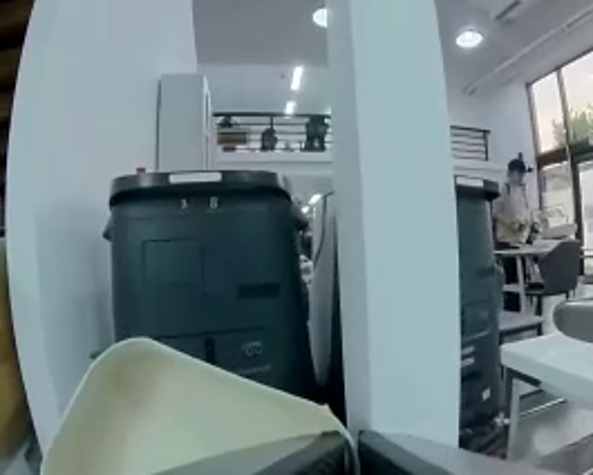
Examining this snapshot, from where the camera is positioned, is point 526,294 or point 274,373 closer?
point 274,373

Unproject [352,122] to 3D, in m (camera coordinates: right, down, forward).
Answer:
(0.111, -0.238, 0.671)

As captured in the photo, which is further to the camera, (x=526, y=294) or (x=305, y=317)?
(x=526, y=294)

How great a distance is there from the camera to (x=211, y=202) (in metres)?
0.927

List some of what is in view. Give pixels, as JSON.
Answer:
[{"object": "soap dish", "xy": [171, 411]}]

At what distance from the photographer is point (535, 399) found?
0.803 m

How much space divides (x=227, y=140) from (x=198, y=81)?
347.6cm

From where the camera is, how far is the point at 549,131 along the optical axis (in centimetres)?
514.9

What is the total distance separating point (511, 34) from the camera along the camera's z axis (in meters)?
4.782

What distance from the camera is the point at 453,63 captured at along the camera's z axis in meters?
5.214

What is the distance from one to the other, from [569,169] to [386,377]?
6.375 metres

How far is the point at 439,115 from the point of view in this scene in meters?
0.668

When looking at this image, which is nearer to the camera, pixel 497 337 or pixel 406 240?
pixel 406 240

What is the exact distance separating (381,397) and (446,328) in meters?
0.201

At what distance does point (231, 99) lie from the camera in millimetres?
5464

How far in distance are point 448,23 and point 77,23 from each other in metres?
5.746

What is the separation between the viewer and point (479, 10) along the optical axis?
14.793 ft

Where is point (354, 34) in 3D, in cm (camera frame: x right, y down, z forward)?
(11.2, -42.9, 65.2)
